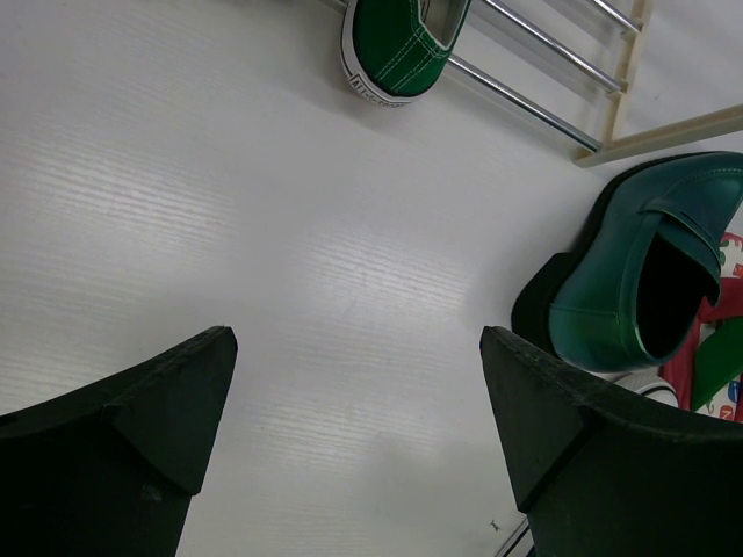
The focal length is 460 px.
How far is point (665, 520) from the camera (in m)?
0.061
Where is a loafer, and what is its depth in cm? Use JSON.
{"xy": [612, 304], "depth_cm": 31.5}
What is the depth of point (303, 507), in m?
0.323
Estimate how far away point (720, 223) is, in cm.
40.6
